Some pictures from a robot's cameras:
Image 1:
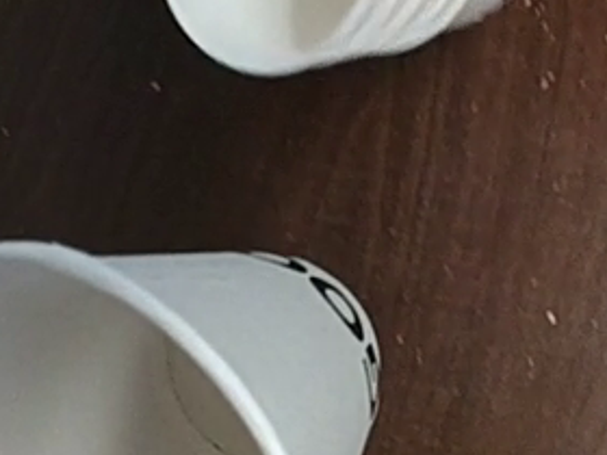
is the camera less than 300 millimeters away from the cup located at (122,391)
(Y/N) Y
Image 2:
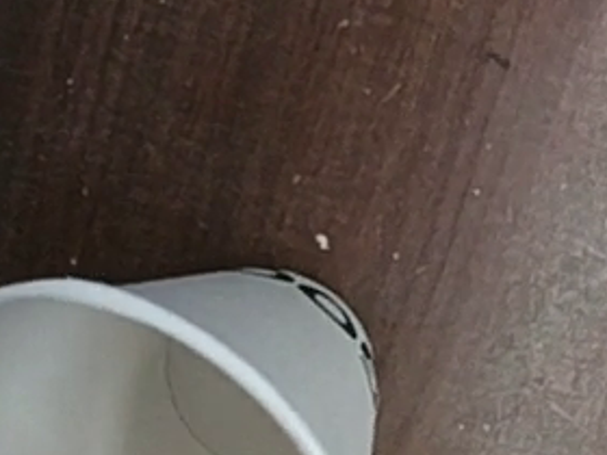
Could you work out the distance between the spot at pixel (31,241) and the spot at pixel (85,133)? Approximately 39 millimeters
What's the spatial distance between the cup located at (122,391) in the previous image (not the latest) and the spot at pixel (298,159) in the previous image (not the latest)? Approximately 259 millimeters
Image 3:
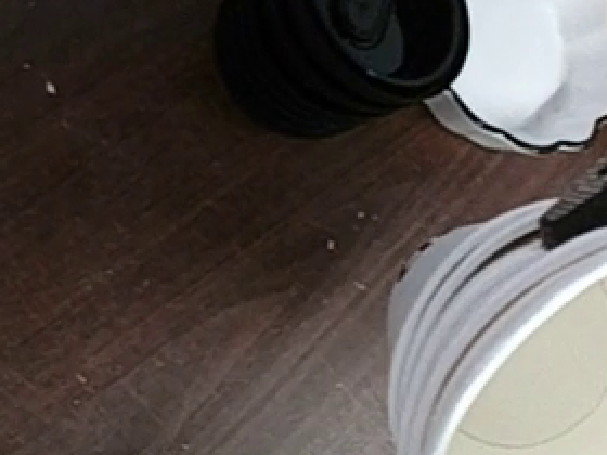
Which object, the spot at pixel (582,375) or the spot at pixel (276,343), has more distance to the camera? The spot at pixel (276,343)
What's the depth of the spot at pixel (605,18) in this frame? Approximately 382 millimeters
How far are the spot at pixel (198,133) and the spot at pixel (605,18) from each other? Approximately 240 millimeters
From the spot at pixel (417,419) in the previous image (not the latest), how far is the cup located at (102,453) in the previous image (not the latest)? Approximately 100 millimeters
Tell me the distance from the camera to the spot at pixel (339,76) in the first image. Approximately 402 millimeters
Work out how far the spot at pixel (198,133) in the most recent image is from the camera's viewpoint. Approximately 337 millimeters
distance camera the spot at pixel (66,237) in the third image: Approximately 312 millimeters
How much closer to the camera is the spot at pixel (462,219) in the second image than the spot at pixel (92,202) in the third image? 105 millimeters
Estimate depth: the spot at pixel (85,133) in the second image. Approximately 219 millimeters
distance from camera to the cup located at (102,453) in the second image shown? Approximately 151 millimeters
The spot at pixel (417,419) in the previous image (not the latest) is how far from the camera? Approximately 214 millimeters
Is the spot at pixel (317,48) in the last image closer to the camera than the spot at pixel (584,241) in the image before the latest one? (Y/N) N
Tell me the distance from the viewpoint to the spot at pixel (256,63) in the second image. Approximately 216 millimeters
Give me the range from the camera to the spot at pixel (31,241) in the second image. Approximately 220 millimeters
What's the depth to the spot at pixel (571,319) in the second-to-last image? Approximately 211 millimeters
